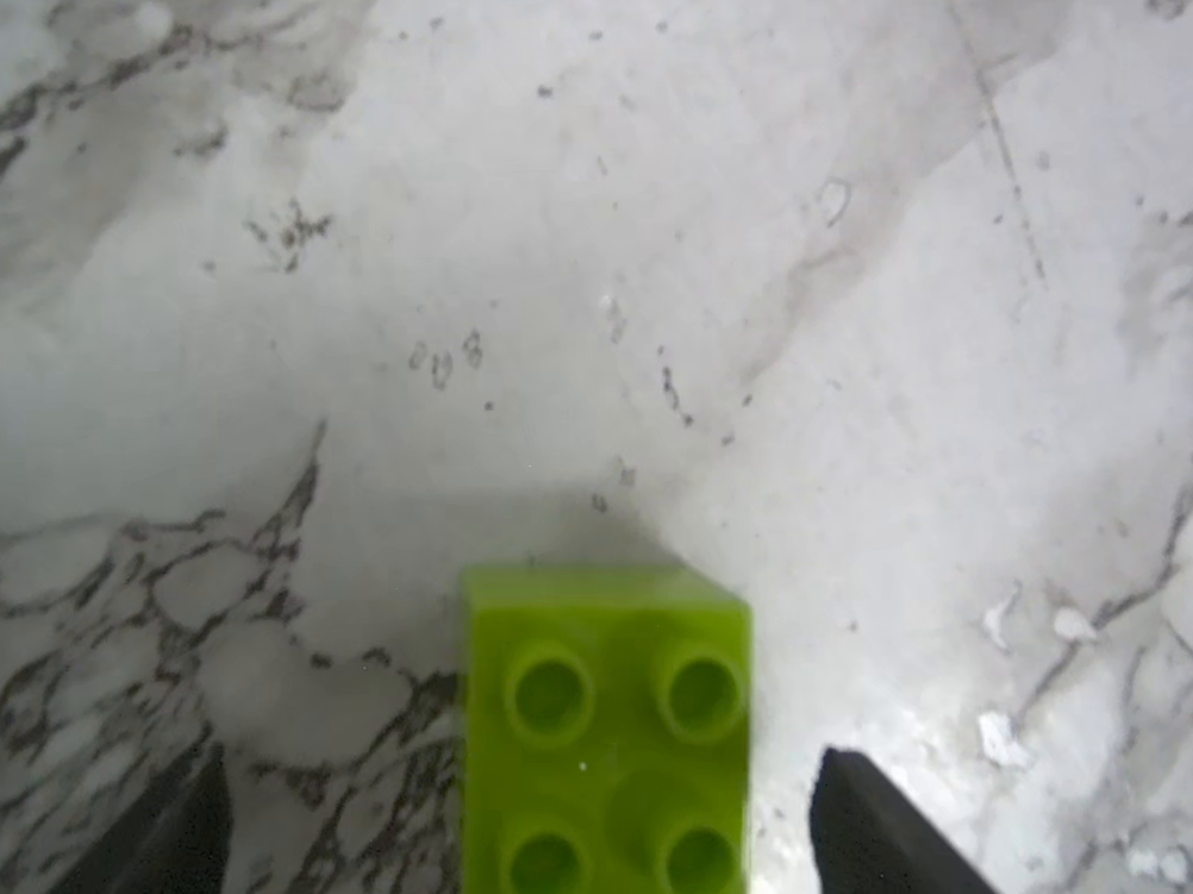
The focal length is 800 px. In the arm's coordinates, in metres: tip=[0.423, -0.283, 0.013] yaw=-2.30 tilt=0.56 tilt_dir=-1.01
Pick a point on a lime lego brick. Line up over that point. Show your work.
Lime lego brick: at (606, 654)
Where the gripper would land: (510, 789)
Error right in the picture ≈ 0.010 m
Error up in the picture ≈ 0.018 m
Picture right, in the arm's axes = (cos(yaw), sin(yaw)) = (cos(-2.30), sin(-2.30)) = (-0.666, -0.746)
Picture up, in the arm's axes = (-sin(yaw), cos(yaw)) = (0.746, -0.666)
Move = error right · picture right + error up · picture up = 0.010 · (-0.666, -0.746) + 0.018 · (0.746, -0.666) = (0.007, -0.019) m
New position = tip + move = (0.423, -0.283) + (0.007, -0.019) = (0.430, -0.302) m
Length of the move = √(0.007² + (-0.019)²) = 0.02025 m
Lined up to begin with (within 0.02 m)? 0.02025 ≥ 0.02, so no
